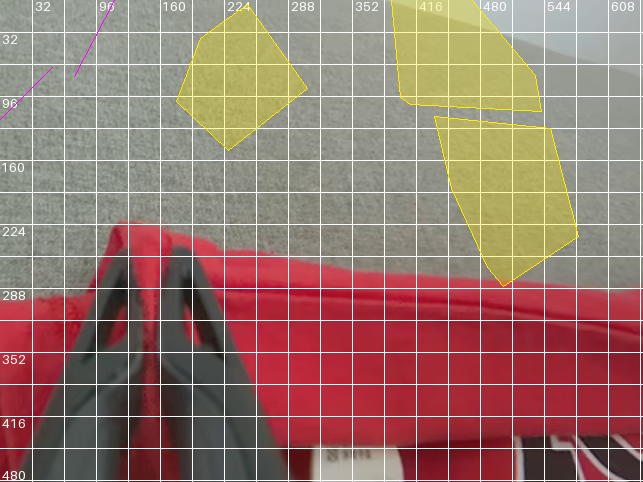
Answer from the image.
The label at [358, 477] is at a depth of 5 in.
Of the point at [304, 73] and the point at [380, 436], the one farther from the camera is the point at [304, 73].
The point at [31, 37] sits 8 in from the camera.
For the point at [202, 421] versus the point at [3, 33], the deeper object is the point at [3, 33].
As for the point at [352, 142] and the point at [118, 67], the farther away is the point at [352, 142].
